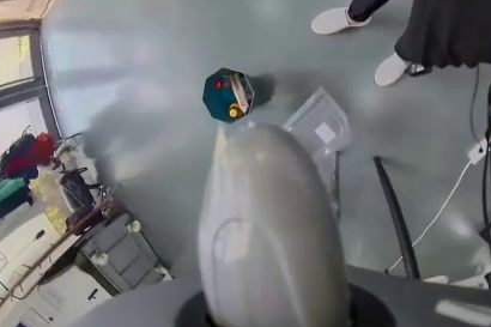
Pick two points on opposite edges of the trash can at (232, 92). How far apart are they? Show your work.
Real span ≈ 21.7 cm
Endpoints: (205, 106), (250, 83)
Span in pixels = √((250 − 205)² + (106 − 83)²) = 51 px
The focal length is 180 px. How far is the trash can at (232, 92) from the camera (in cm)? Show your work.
Distance = focal length × real span / span in pixels = 180 × 21.7 / 51 = 76.6 cm
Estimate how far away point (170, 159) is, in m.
1.235
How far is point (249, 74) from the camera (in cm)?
87.9
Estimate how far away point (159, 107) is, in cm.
105.4
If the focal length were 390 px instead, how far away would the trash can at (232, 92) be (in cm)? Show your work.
Distance = focal length × real span / span in pixels = 390 × 21.7 / 51 = 165.9 cm
